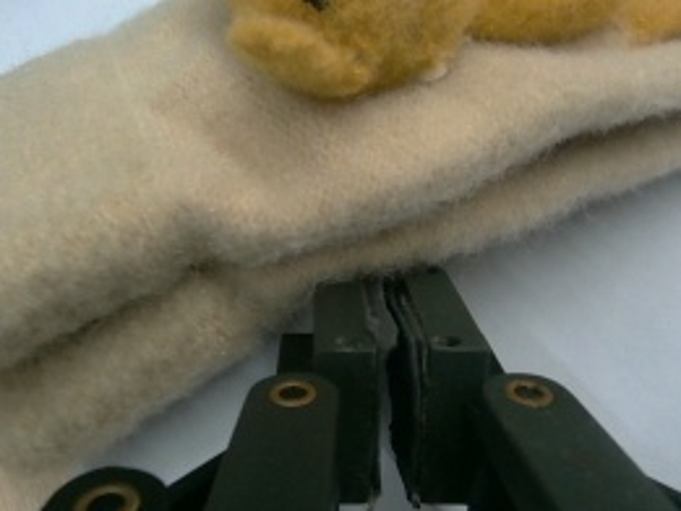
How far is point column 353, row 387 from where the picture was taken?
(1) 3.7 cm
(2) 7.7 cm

2

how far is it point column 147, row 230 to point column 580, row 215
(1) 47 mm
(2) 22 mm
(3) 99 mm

3

